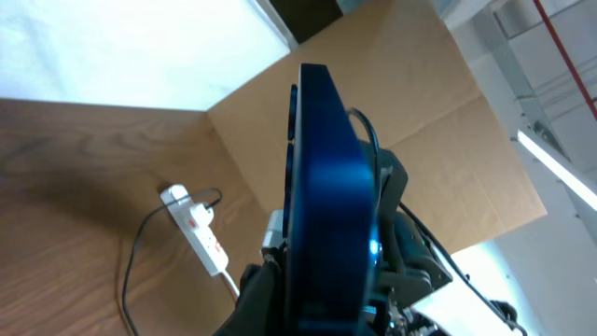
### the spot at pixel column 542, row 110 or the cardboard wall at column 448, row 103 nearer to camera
I'd say the cardboard wall at column 448, row 103.

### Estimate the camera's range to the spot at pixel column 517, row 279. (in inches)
The camera is 136.5 in from the spot at pixel column 517, row 279.

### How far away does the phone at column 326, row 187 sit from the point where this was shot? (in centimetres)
It's 5.4 cm away.

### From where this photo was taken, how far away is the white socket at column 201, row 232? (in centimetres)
About 63.8 cm from the camera.

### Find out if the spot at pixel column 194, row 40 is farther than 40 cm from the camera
yes

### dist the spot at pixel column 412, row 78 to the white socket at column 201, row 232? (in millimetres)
706 mm

